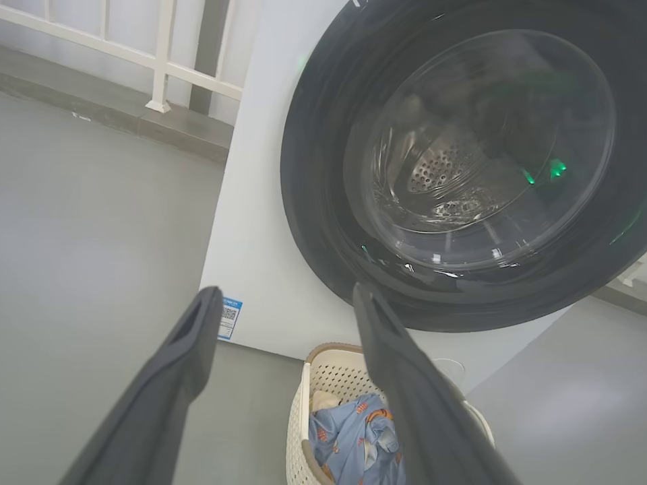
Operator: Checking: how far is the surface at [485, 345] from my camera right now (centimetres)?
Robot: 62.0 cm
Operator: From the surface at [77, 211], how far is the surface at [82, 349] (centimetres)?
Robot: 36.7 cm
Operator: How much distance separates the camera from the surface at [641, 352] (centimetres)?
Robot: 124.7 cm
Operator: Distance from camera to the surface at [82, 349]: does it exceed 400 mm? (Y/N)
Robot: Y
